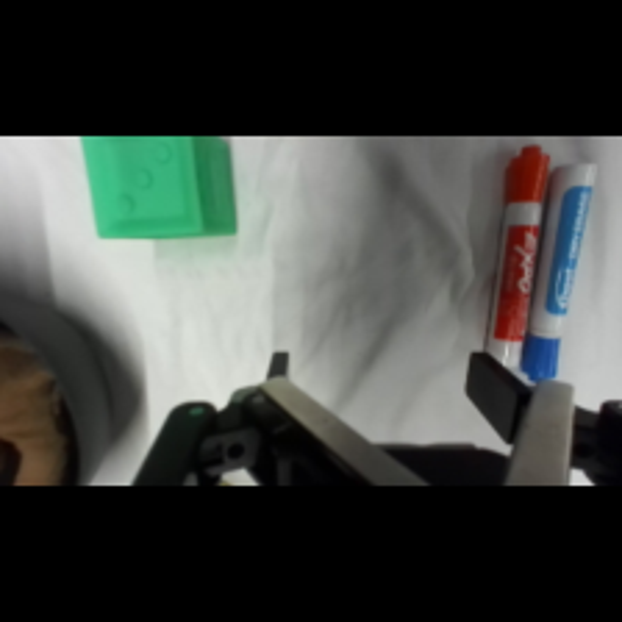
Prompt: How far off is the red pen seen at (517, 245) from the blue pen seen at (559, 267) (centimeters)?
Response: 2.6 cm

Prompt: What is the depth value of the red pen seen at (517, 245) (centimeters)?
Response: 18.9 cm

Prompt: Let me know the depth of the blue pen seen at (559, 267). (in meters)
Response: 0.189 m

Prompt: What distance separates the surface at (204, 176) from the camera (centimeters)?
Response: 16.7 cm

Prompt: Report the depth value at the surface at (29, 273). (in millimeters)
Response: 234 mm

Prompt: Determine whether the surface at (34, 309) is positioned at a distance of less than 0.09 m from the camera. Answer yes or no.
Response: no

